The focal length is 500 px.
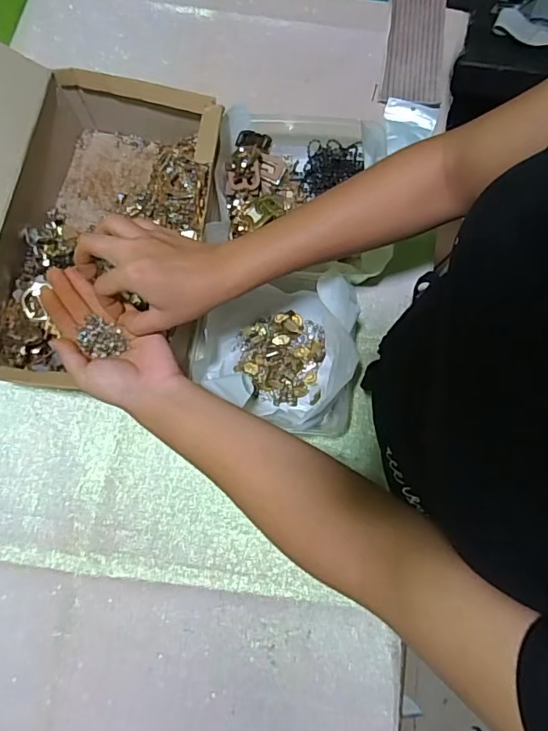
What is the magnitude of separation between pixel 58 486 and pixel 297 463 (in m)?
0.318

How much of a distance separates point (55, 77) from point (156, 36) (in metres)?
0.192

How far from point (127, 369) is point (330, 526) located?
20.5 centimetres

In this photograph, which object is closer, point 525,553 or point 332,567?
point 525,553

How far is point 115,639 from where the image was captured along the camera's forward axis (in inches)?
21.68

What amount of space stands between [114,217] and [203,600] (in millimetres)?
385

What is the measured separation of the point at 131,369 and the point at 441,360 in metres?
0.248

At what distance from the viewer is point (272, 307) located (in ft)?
1.886

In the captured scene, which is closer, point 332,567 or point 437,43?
point 332,567

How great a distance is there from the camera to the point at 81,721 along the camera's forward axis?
21.43 inches

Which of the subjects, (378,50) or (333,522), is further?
(378,50)

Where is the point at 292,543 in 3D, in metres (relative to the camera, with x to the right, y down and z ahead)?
(0.014, 0.114, 0.356)

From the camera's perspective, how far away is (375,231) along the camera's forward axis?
39.4cm

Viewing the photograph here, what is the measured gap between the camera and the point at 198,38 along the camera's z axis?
0.637m

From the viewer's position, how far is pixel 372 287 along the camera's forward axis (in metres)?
0.592

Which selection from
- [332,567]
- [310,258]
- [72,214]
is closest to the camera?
[332,567]

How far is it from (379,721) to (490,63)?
922 millimetres

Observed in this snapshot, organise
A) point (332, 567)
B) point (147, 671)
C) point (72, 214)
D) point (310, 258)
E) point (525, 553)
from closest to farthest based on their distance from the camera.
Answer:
1. point (525, 553)
2. point (332, 567)
3. point (310, 258)
4. point (147, 671)
5. point (72, 214)

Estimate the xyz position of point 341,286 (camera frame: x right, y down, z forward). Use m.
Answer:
(0.070, -0.084, 0.503)

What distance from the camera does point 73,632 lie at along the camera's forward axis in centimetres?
55.6

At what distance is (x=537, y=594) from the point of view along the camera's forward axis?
0.274 meters

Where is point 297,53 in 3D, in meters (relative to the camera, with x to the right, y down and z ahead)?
(0.033, -0.432, 0.634)

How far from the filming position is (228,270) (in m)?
0.404
